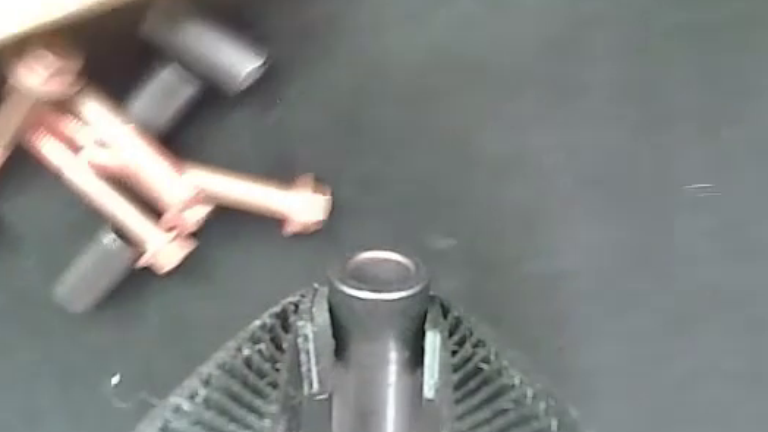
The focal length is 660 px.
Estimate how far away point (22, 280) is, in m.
0.251
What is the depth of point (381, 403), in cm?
13.3
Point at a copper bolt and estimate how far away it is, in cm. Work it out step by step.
Pixel: (163, 248)
Endpoints: (25, 146), (180, 262)
Size in the image = sqrt((180 - 25)^2 + (262 - 146)^2) = 194 px
Actual size ≈ 6.5 cm
Depth = focal length * actual size / size in the image = 660 * 6.5 / 194 = 22.1 cm
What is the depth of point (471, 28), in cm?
19.9
